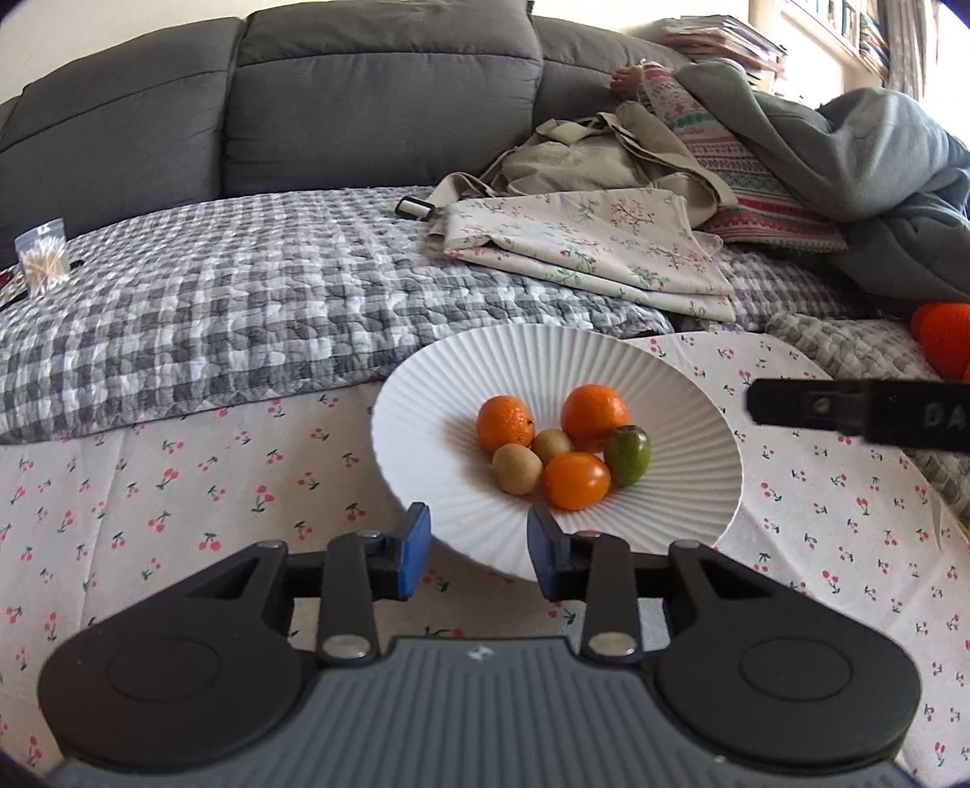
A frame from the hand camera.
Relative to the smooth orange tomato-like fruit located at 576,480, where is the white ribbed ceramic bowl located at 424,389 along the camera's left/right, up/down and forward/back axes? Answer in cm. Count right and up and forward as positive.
-8.6, 5.0, 4.3
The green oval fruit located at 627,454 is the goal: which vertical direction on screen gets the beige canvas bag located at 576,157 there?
down
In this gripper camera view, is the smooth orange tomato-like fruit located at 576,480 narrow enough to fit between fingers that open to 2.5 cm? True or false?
False
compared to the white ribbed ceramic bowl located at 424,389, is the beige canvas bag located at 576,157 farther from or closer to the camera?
farther
